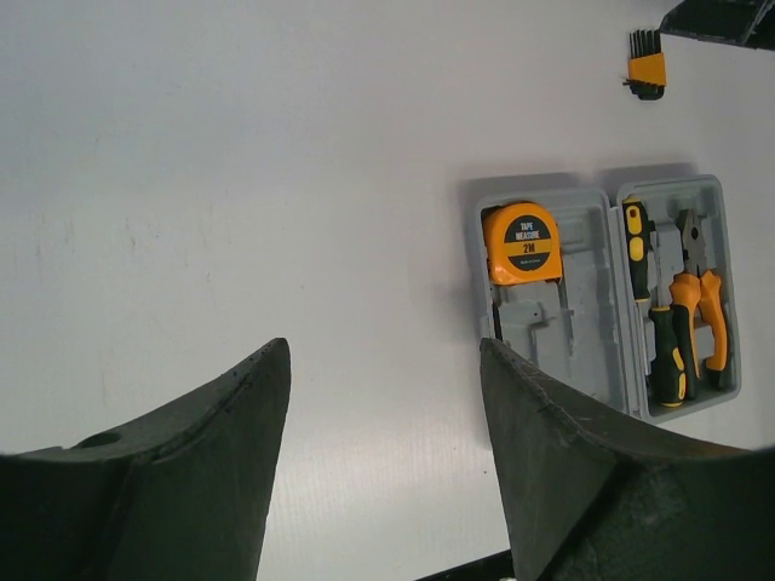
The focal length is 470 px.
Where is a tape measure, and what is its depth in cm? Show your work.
Pixel: (521, 230)
Opposite edges: (517, 204), (527, 282)
Size in the image = √((527 − 517)² + (282 − 204)²) = 79 px
True size ≈ 5.7 cm
Distance from the camera = focal length × true size / size in the image = 470 × 5.7 / 79 = 33.9 cm
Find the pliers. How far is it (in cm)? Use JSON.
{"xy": [695, 287], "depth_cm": 39.9}
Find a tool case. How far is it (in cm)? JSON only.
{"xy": [583, 327], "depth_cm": 37.5}
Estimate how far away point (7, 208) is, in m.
0.263
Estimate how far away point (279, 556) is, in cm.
31.2
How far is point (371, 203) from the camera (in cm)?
33.1
